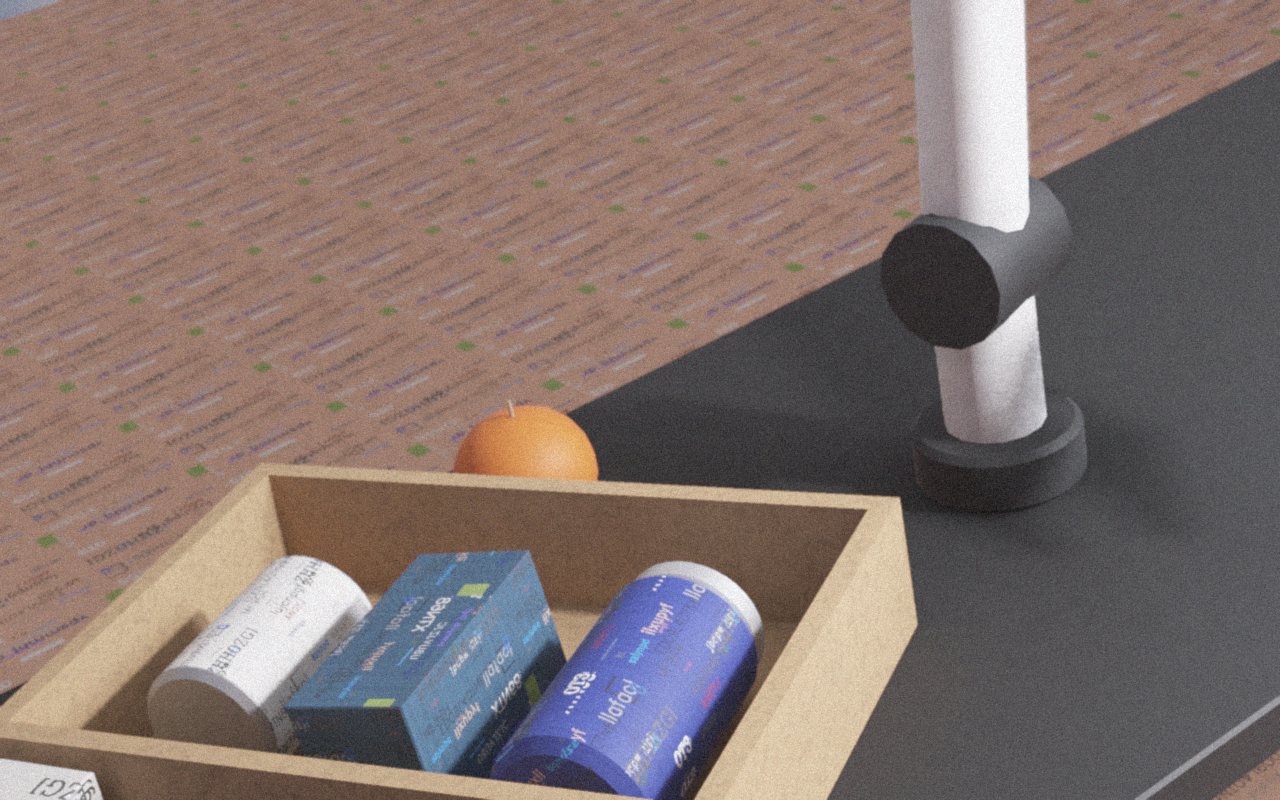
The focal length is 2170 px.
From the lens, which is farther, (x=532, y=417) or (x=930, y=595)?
(x=532, y=417)

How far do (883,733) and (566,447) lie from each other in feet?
0.911

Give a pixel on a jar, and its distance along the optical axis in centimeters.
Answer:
(643, 690), 96.2 centimeters

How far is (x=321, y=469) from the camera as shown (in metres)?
1.216

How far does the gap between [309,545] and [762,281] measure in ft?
6.646

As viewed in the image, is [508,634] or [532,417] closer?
[508,634]

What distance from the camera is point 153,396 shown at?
3.227 m

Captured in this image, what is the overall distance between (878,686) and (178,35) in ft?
14.088

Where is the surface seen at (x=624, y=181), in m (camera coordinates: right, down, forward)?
(-0.026, -0.370, 3.685)

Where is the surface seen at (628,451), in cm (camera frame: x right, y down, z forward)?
(-0.7, 3.2, 133.5)

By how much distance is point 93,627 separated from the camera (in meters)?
1.101

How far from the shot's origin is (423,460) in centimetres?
288.3

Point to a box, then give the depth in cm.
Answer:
[435, 669], 98.6 cm

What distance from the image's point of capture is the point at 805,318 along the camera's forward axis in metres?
1.462

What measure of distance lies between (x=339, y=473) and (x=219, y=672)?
0.627 feet

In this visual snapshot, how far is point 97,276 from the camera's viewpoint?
12.216 feet

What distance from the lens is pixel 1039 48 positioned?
3919 millimetres

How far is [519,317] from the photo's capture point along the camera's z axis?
325.0 cm

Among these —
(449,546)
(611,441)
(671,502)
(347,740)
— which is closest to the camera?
(347,740)
